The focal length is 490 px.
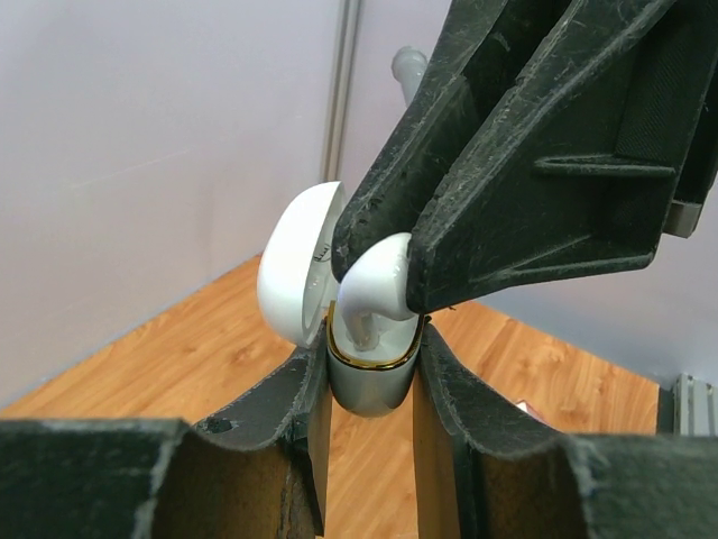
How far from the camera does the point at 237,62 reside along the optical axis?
0.669m

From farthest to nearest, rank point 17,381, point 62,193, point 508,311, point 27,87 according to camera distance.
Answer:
1. point 508,311
2. point 17,381
3. point 62,193
4. point 27,87

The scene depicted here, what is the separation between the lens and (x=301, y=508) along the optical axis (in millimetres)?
71

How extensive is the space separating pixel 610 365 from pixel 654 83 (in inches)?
31.06

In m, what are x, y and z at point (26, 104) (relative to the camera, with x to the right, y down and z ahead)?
(-0.314, -0.155, 0.468)

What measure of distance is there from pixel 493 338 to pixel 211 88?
570 mm

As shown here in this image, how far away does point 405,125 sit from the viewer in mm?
99

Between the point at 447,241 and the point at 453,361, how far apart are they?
1.76 inches

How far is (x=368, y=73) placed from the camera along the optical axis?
33.75 inches

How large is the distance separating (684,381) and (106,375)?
88.1 centimetres

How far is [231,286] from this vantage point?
0.811 meters

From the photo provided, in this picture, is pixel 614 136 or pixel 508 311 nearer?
pixel 614 136

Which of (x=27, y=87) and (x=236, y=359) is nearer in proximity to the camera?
(x=27, y=87)

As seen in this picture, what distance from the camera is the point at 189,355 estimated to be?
678 mm

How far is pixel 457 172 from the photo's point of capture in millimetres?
85

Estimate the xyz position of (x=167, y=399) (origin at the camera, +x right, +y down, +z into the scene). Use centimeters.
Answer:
(-23.9, 16.3, 61.4)

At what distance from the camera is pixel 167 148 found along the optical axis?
62.9 cm
